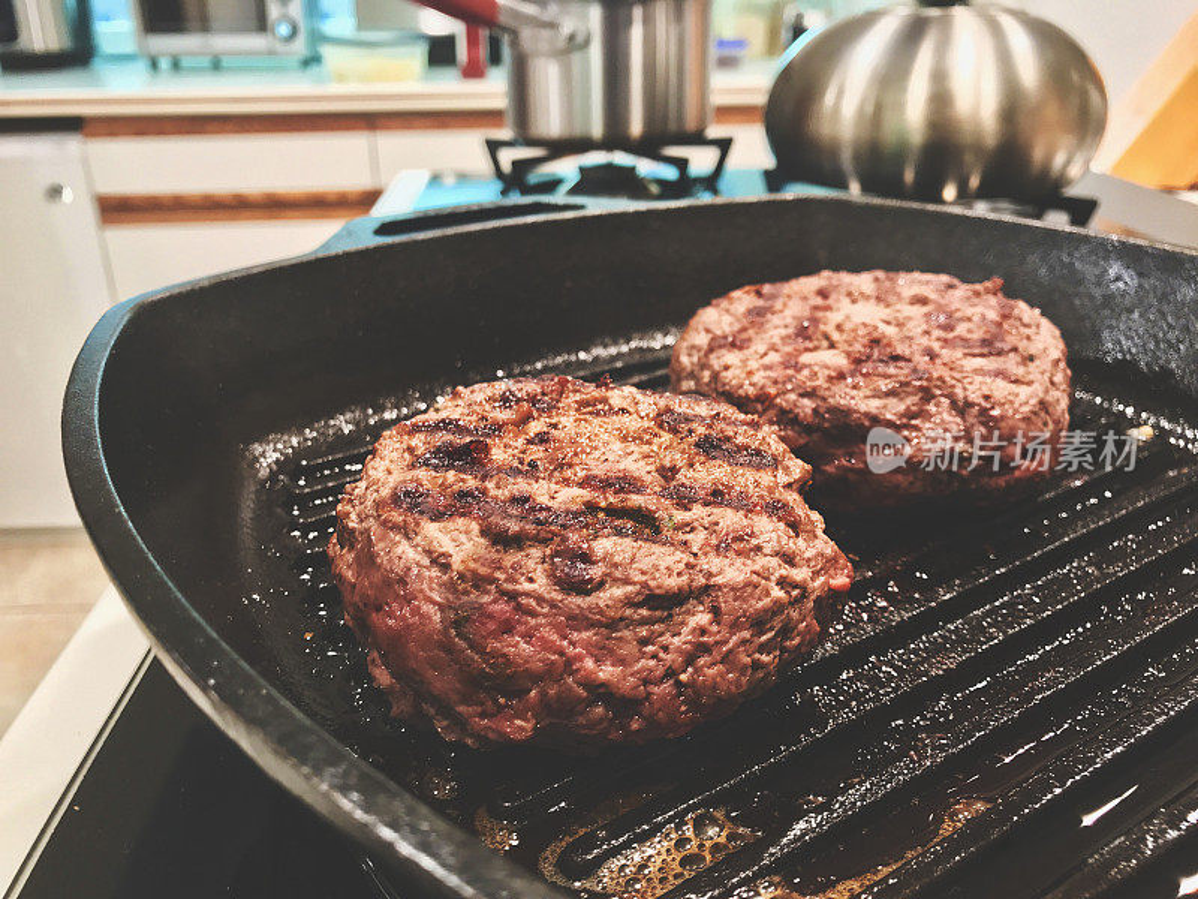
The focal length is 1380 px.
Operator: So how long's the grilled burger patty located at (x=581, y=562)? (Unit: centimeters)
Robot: 10.8 cm.
